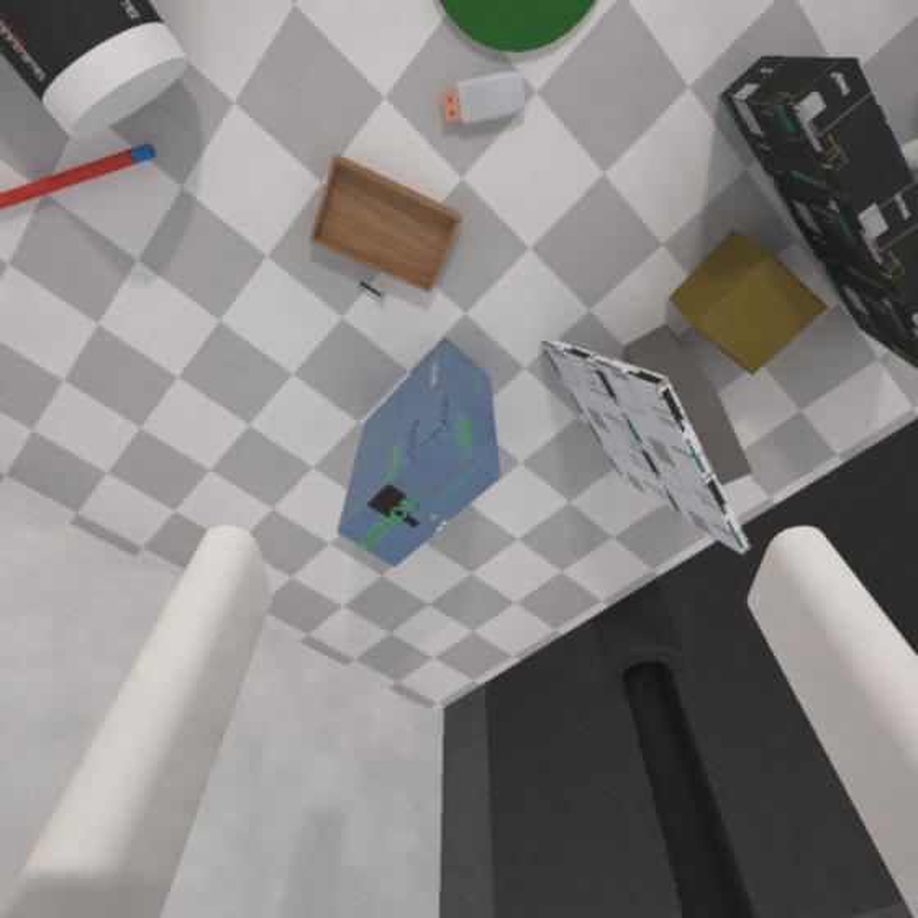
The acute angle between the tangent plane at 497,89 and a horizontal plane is 0 deg.
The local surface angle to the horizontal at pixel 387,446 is 90 deg.
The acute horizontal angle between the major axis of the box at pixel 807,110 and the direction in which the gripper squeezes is 46 deg.
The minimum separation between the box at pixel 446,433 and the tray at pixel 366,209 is 4cm.
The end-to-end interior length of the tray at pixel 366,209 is 7cm.
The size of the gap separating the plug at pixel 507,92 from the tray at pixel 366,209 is 4cm.
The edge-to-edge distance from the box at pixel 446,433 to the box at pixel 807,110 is 20cm.
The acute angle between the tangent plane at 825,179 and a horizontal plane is 90 deg.
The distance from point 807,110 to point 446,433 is 21cm.
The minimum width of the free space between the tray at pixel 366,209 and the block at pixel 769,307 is 14cm.
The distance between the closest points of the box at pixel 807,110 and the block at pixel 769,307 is 2cm.
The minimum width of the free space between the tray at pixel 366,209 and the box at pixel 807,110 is 15cm.
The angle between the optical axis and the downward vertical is 35 deg.
